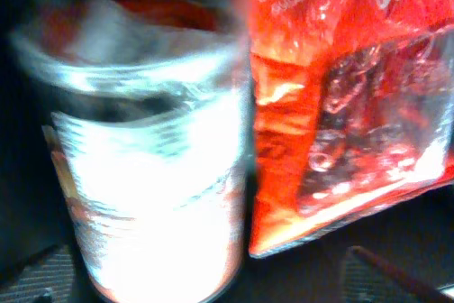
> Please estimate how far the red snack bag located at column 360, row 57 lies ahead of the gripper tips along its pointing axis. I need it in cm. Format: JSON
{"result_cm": 3.1}
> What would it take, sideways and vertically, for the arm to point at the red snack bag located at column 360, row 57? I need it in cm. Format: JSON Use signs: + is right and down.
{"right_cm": 5.3, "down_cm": -5.9}
